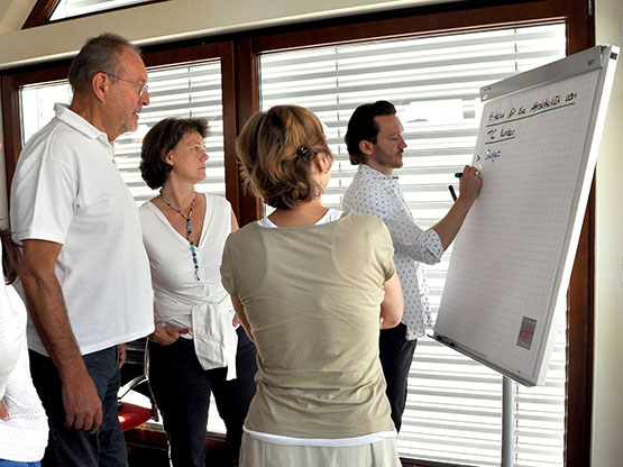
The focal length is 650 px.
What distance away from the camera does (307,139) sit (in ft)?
4.76

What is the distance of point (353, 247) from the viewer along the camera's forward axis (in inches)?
54.8

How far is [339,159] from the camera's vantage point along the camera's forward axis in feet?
9.62

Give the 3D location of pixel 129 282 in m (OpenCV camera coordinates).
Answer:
(-0.49, 0.13, 1.73)

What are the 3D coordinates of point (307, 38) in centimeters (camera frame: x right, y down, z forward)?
(-2, -85, 286)

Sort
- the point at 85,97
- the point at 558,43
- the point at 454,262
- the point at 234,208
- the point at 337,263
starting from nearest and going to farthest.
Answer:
the point at 337,263
the point at 85,97
the point at 454,262
the point at 558,43
the point at 234,208

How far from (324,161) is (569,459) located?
5.95ft

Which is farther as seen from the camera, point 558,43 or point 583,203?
point 558,43

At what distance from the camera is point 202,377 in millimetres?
2161

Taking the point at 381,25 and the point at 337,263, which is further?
the point at 381,25

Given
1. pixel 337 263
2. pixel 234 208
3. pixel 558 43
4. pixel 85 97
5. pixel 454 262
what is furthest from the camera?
pixel 234 208

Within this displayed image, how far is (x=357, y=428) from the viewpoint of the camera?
1.40 meters

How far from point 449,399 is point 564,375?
465mm

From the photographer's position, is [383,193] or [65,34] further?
[65,34]

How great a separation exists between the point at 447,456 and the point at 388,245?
1711 mm

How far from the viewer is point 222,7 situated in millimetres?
2895

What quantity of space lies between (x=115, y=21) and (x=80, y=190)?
1.76m

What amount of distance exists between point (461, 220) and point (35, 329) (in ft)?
4.05

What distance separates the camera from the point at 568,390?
8.48 ft

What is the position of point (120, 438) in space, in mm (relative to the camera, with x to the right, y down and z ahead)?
(-555, 596, 1866)

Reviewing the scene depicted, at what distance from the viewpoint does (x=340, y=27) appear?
9.22ft

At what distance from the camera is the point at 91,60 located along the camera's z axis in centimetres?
178

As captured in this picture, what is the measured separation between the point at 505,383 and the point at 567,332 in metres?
0.83
